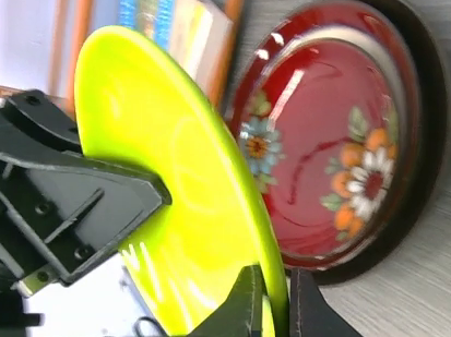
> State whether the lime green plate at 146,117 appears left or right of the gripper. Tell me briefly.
Confirmed: left.
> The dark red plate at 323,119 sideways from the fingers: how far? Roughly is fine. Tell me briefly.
It comes to 3 cm to the right.
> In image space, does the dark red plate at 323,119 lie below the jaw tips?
No.
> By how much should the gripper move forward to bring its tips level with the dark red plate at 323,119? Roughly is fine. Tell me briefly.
18 cm.
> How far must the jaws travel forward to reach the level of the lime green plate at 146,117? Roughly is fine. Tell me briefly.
Looks like 6 cm.
